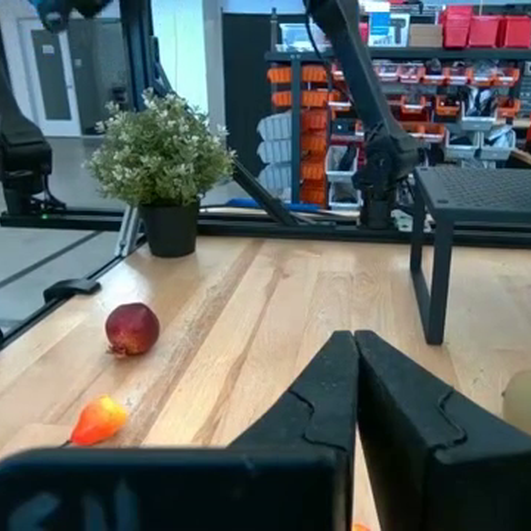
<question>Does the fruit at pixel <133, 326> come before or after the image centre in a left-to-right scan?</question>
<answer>before</answer>
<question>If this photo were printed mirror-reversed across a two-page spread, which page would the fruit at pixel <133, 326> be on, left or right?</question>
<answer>right</answer>
